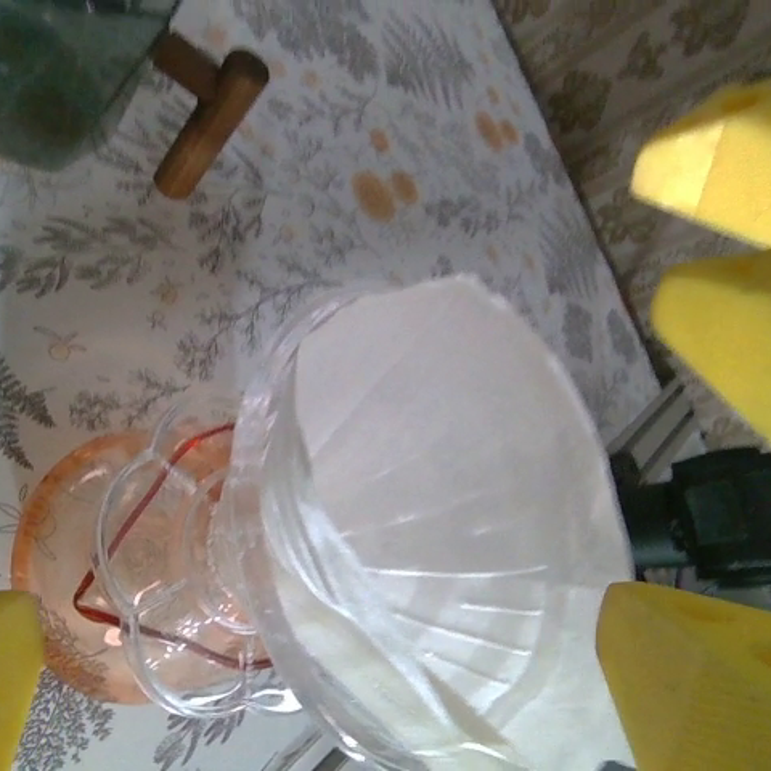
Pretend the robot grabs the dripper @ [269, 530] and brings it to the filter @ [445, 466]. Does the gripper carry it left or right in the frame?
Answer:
right
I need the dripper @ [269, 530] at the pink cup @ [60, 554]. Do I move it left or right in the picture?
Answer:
left
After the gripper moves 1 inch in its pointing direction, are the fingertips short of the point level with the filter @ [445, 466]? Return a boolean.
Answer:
true
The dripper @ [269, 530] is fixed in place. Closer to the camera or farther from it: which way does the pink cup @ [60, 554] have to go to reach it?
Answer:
closer
